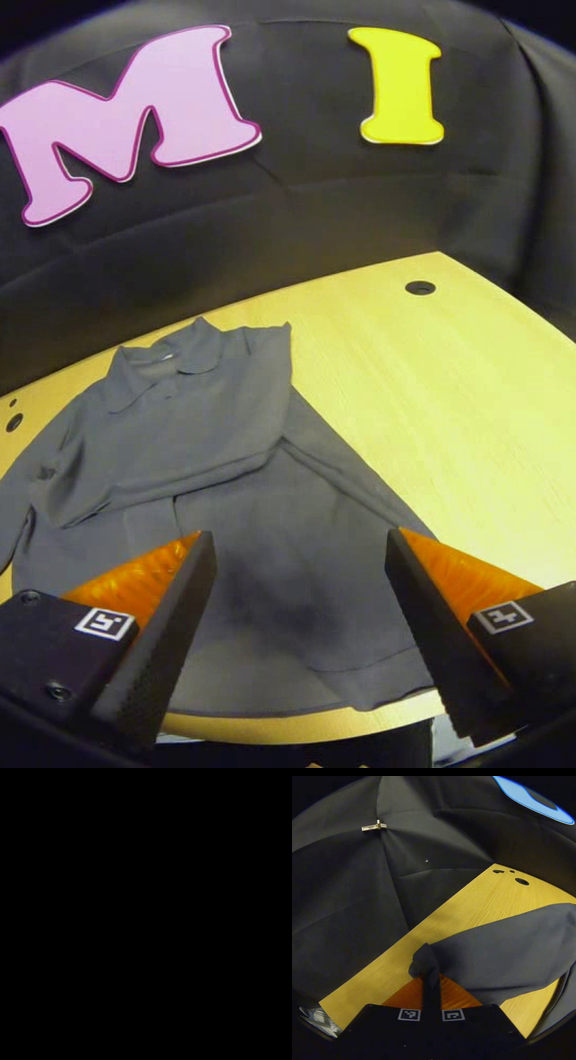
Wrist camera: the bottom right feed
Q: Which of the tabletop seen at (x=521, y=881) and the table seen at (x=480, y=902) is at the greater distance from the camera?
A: The tabletop.
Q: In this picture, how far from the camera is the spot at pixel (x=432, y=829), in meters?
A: 0.385 m.
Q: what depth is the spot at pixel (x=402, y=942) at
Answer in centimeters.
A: 21.0 cm.
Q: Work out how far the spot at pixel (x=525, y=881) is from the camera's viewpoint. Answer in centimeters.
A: 34.4 cm.
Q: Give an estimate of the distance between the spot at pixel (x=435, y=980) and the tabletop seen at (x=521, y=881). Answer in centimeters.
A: 43.9 cm.
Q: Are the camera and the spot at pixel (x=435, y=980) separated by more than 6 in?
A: No.
